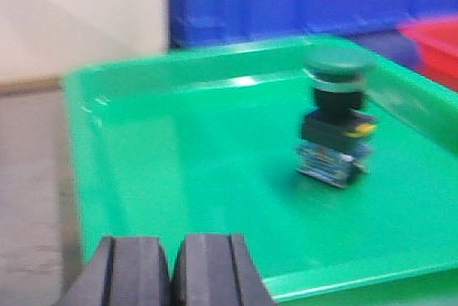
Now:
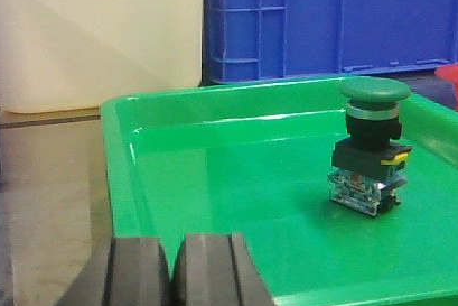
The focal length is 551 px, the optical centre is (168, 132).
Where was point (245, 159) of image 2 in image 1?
[213, 130]
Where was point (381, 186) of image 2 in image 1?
[348, 159]
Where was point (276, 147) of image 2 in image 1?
[243, 115]
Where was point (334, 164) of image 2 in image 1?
[302, 137]
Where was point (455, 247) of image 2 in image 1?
[420, 216]
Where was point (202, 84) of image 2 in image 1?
[166, 49]
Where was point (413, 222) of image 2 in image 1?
[380, 192]
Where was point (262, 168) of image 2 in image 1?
[231, 139]
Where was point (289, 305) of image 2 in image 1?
hidden
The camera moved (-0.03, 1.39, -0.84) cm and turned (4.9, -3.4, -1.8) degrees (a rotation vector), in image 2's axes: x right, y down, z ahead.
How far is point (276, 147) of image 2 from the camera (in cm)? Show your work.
In image 1: (243, 115)
Lens distortion: small
Without the rotation = (243, 115) rotated by (-4.9, 3.4, 1.8) degrees = (276, 165)
Shift in y = 165 - 147 = 18 px
Pixels from centre = 165 - 132 = 33 px
Depth = (focal length * move down - pixels from centre * move ahead) / shift = (551 * 1.39 - 33 * (-0.84)) / 18 = (765.89 - (-27.72)) / 18 = 793.61 / 18 = 44.1 cm
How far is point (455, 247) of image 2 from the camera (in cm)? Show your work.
In image 1: (420, 216)
Lens distortion: small
Without the rotation = (420, 216) rotated by (-4.9, 3.4, 1.8) degrees = (462, 277)
Shift in y = 277 - 247 = 30 px
Pixels from centre = 277 - 132 = 145 px
Depth = (focal length * move down - pixels from centre * move ahead) / shift = (551 * 1.39 - 145 * (-0.84)) / 30 = (765.89 - (-121.8)) / 30 = 887.69 / 30 = 29.6 cm
